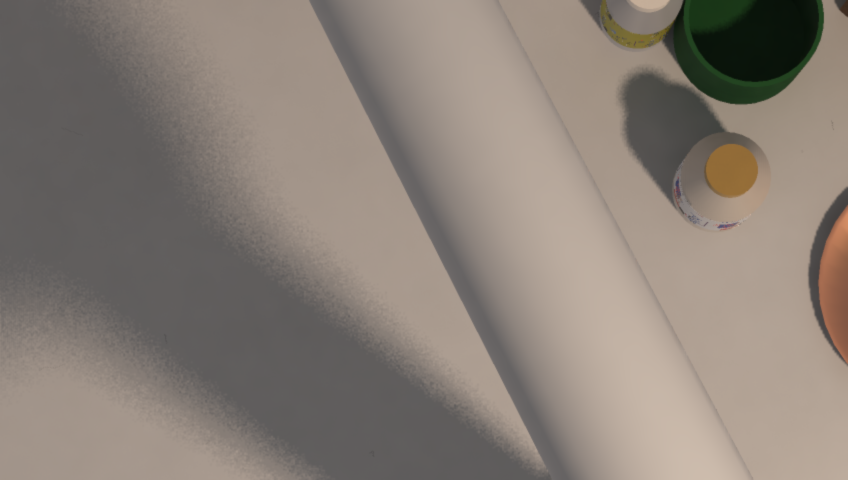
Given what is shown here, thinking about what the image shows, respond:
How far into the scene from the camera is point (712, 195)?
79.65 inches

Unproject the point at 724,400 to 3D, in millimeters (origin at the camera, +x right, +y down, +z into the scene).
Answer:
(182, 97, 2109)

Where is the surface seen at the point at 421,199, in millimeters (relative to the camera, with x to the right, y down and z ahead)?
(-1, -18, 1538)

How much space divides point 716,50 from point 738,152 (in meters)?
0.134

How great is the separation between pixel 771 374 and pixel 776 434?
0.119 ft

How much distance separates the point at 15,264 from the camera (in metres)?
2.115

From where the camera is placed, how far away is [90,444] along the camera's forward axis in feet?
6.910

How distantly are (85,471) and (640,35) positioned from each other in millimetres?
425

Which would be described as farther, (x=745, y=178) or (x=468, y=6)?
(x=745, y=178)

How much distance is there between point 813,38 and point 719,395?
0.737ft

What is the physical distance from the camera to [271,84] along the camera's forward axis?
2.125 meters

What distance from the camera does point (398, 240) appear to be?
2.117m

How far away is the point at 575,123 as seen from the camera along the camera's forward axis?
2124 millimetres

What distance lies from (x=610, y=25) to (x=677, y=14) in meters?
0.046

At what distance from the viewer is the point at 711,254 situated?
211.7 cm

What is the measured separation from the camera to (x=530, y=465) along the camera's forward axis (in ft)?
6.908

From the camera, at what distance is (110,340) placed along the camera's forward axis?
83.13 inches

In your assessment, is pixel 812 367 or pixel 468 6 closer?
pixel 468 6

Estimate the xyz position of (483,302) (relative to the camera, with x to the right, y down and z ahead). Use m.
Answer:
(0.026, 0.027, 1.513)

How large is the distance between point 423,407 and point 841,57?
333 mm

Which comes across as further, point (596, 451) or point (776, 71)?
point (776, 71)
